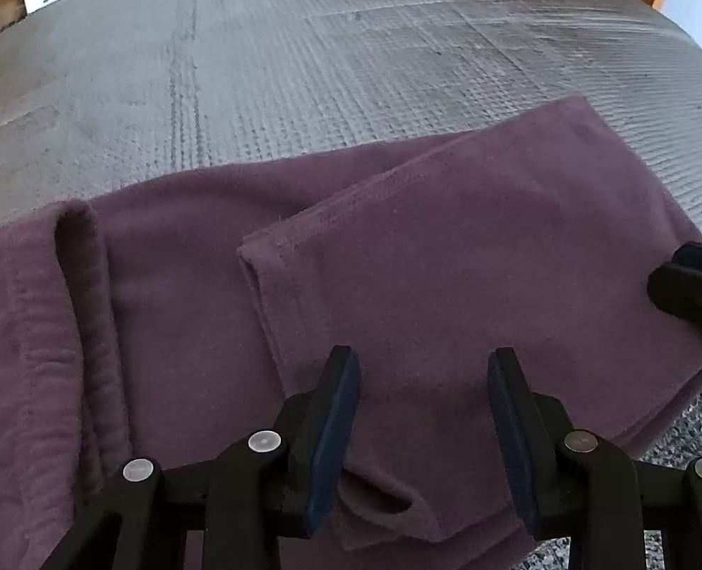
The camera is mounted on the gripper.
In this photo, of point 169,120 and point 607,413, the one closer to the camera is point 607,413.
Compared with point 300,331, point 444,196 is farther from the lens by 0.021 m.
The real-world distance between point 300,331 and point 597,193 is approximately 0.128 m.
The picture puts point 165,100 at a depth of 0.229 m.
